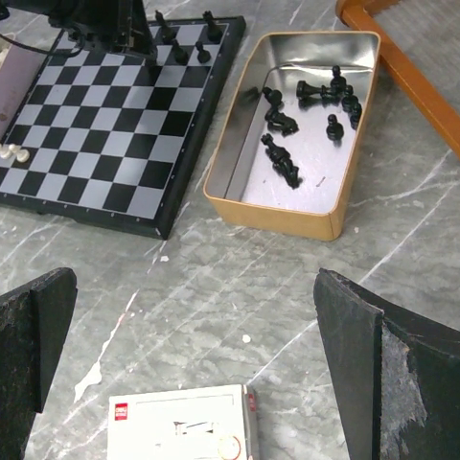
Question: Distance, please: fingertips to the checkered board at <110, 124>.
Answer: 15 inches.

